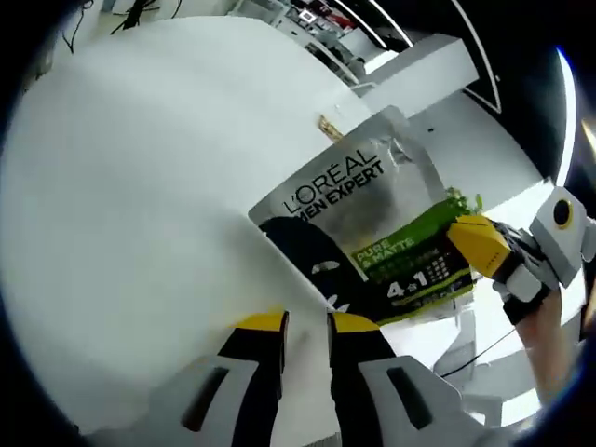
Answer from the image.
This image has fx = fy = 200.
Q: Check if the surface at (428, 120) is closer to camera than the surface at (155, 275).
A: nope
Q: Check if the surface at (347, 206) is closer to camera than the surface at (399, 102).
A: yep
Q: Check if the surface at (385, 88) is closer to camera than the surface at (172, 267).
A: nope
Q: Distance of the surface at (428, 120) relative to the surface at (228, 191)?
A: 3.884 meters
